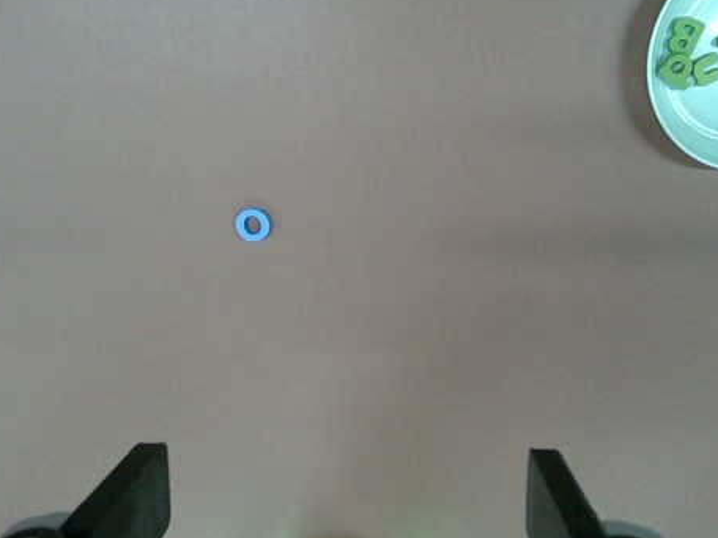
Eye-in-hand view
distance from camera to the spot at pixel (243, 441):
68 centimeters
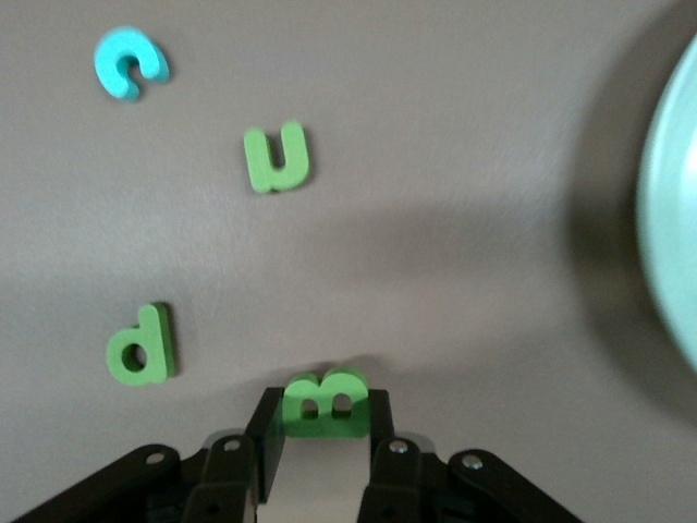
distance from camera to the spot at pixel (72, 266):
17 centimeters
